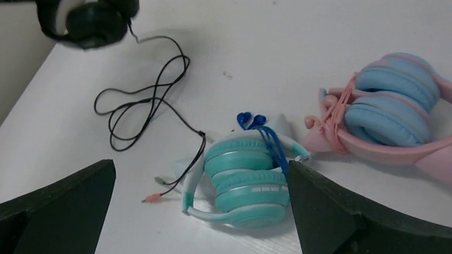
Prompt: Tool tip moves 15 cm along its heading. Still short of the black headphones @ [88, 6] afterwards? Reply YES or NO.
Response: YES

